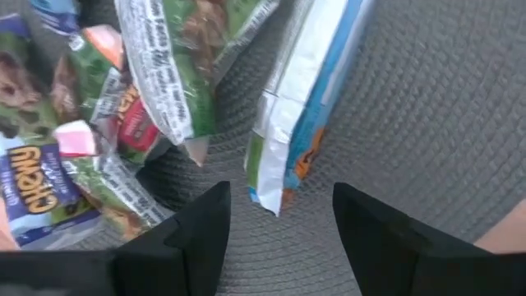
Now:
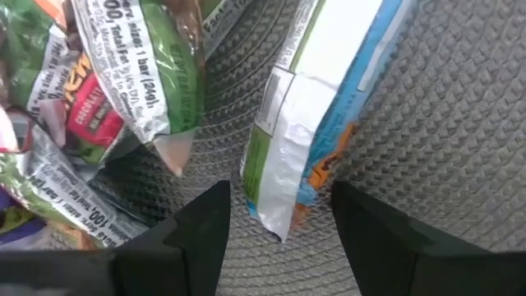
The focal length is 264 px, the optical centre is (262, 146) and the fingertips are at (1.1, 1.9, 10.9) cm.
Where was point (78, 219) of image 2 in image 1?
[131, 202]
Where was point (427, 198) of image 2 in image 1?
[384, 183]
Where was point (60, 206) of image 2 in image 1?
[119, 193]
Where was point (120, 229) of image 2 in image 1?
[158, 211]
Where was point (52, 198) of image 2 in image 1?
[114, 187]
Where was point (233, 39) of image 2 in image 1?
[234, 71]
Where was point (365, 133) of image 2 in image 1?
[334, 135]
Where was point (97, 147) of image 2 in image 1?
[139, 151]
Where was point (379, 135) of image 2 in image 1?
[344, 136]
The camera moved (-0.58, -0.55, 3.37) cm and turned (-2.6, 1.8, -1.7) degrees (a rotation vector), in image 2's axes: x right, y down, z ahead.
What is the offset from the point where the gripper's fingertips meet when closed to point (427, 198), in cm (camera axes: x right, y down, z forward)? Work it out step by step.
Same point in image 1: (384, 183)
Lens distortion: small
Corrected for the turn = (384, 183) rotated by (2.6, -1.8, 1.7) degrees = (372, 174)
Disparity in x = 372 − 427 = -55 px
Pixels from centre = 372 − 262 = 110 px
Depth = (focal length × move right − pixels from centre × move ahead) / disparity = (264 × (-0.58) − 110 × 3.37) / (-55) = (-153.12 − 370.7) / (-55) = -523.82 / (-55) = 9.5 cm
Right of the camera = (x − centre x) × depth / focal length = (427 − 262) × 9.5 / 264 = 5.9 cm
Down from the camera = (y − centre y) × depth / focal length = (198 − 146) × 9.5 / 264 = 1.9 cm
From the fingertips = (right, down, depth) − fingertips = (5.9, 1.9, 9.5) − (1.1, 1.9, 10.9) = (4.8, 0.0, -1.4) cm
Between the fingers? maybe
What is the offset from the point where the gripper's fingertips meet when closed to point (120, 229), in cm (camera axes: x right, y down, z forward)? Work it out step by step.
Same point in image 1: (158, 211)
Lens distortion: small
Corrected for the turn = (158, 211) rotated by (2.6, -1.8, 1.7) degrees = (148, 196)
Disparity in y = 196 − 229 = -33 px
Pixels from centre = 196 − 146 = 50 px
Depth = (focal length × move down − pixels from centre × move ahead) / disparity = (264 × (-0.55) − 50 × 3.37) / (-33) = (-145.2 − 168.5) / (-33) = -313.7 / (-33) = 9.5 cm
Right of the camera = (x − centre x) × depth / focal length = (120 − 262) × 9.5 / 264 = -5.1 cm
Down from the camera = (y − centre y) × depth / focal length = (229 − 146) × 9.5 / 264 = 3.0 cm
From the fingertips = (right, down, depth) − fingertips = (-5.1, 3.0, 9.5) − (1.1, 1.9, 10.9) = (-6.2, 1.1, -1.4) cm
Between the fingers? no
